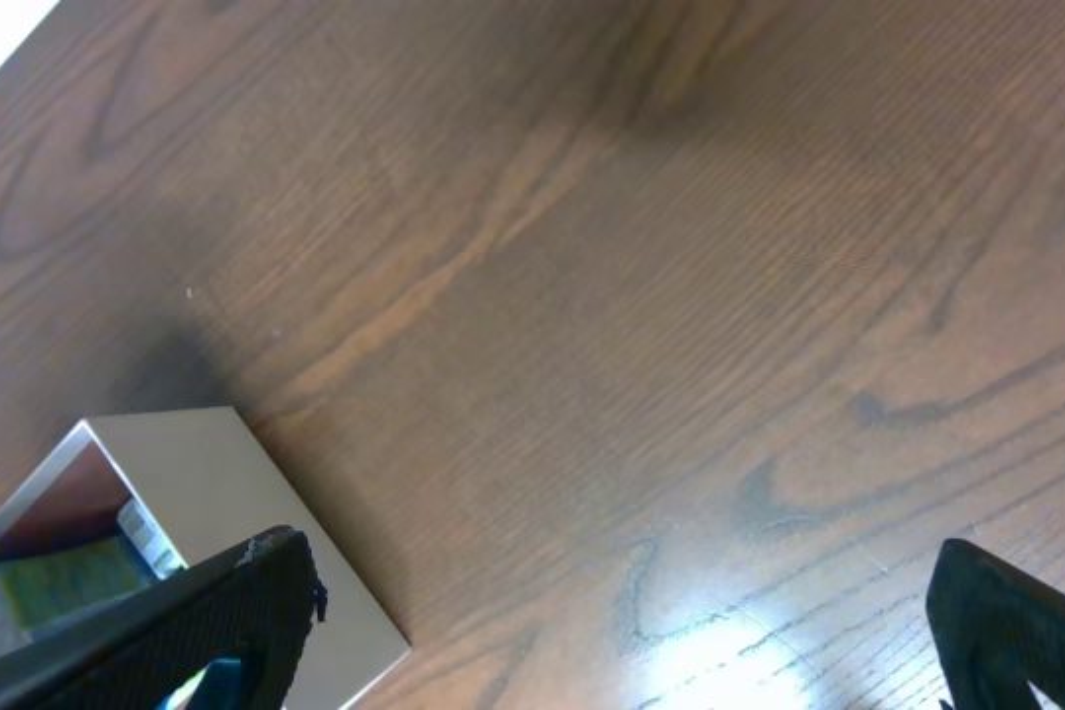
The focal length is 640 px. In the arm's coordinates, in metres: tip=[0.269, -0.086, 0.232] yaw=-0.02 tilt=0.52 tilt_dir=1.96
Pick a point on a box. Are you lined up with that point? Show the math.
Box: pixel (182, 460)
Going straight down, the gripper lands at: (721, 440)
Error right in the picture ≈ -0.279 m
Error up in the picture ≈ -0.013 m
Picture right, in the arm's axes = (cos(yaw), sin(yaw)) = (cos(-0.02), sin(-0.02)) = (1.000, -0.020)
Picture up, in the arm's axes = (-sin(yaw), cos(yaw)) = (0.020, 1.000)
Move = error right * picture right + error up * picture up = -0.279 * (1.000, -0.020) + (-0.013) * (0.020, 1.000) = (-0.279, -0.007) m
New position = tip + move = (0.269, -0.086) + (-0.279, -0.007) = (-0.010, -0.093) m
Distance to move = sqrt((-0.279)^2 + (-0.007)^2) = 0.279 m
Lined up (within 0.02 m)? 0.279 >= 0.02, so no
